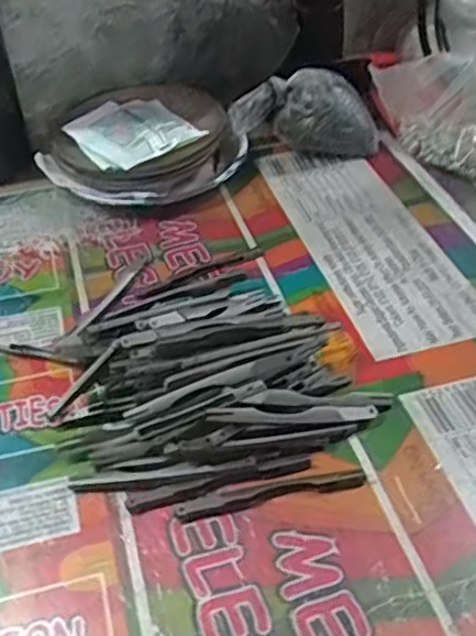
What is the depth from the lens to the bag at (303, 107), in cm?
48.5
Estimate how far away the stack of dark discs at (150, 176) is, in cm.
49.1
